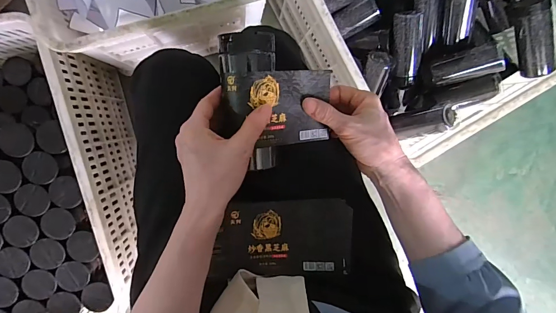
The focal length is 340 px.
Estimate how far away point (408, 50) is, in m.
0.729
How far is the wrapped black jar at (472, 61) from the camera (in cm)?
72.6
